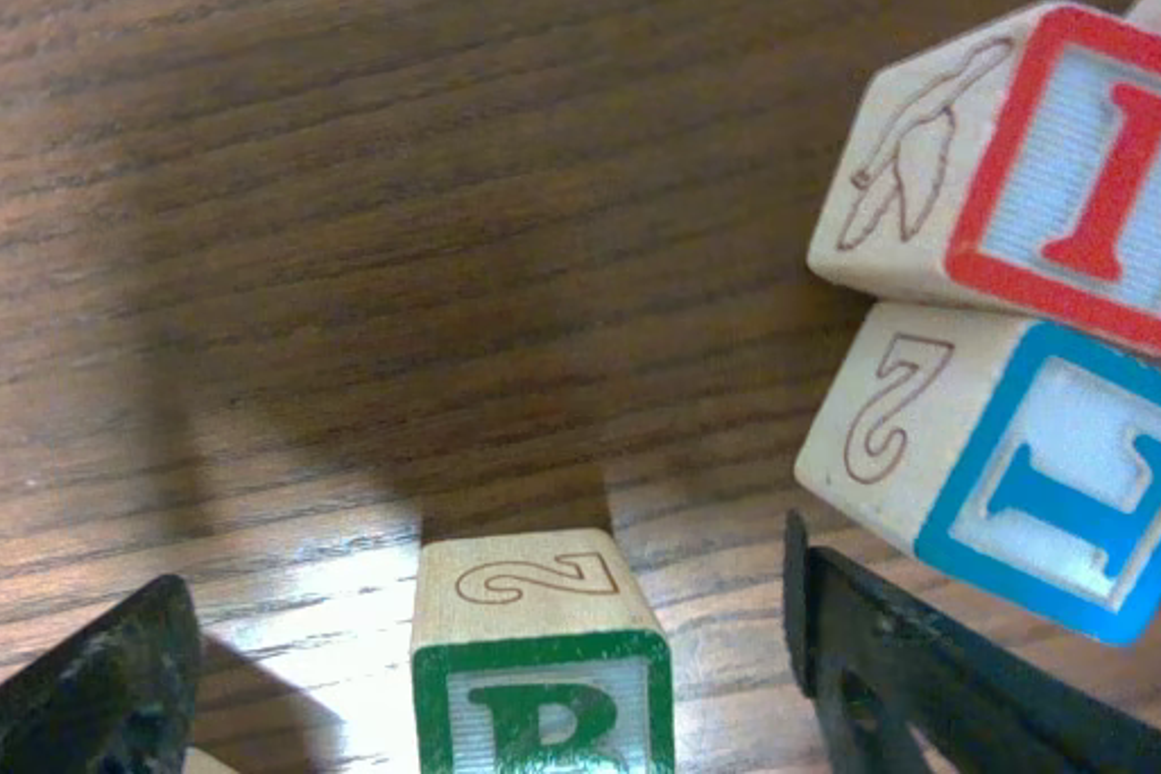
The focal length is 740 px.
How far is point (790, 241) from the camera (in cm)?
10.9
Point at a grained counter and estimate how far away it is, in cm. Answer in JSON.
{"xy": [213, 164], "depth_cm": 10.5}
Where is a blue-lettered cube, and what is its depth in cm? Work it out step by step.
Position in the image: (1028, 469)
Edges: (959, 580), (1076, 333)
Apparent size = sqrt((1076 - 959)^2 + (580 - 333)^2) = 273 px
True size ≈ 3.0 cm
Distance = focal length * true size / apparent size = 740 * 3.0 / 273 = 8.1 cm
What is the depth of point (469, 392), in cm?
11.1
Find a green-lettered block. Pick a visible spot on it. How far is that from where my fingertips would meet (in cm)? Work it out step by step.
Where the fingertips would meet: pixel (475, 633), depth ≈ 9.5 cm
Green-lettered block: pixel (539, 616), depth ≈ 8.7 cm
Ahead = object depth - fingertip depth = 8.7 - 9.5 = -0.8 cm
Right of the fingertips ≈ 0.8 cm
Down from the fingertips ≈ -0.5 cm
Straight-line distance = sqrt(ahead^2 + right^2 + down^2) = sqrt((-0.8)^2 + 0.8^2 + (-0.5)^2) = 1.2 cm
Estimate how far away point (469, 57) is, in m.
0.104
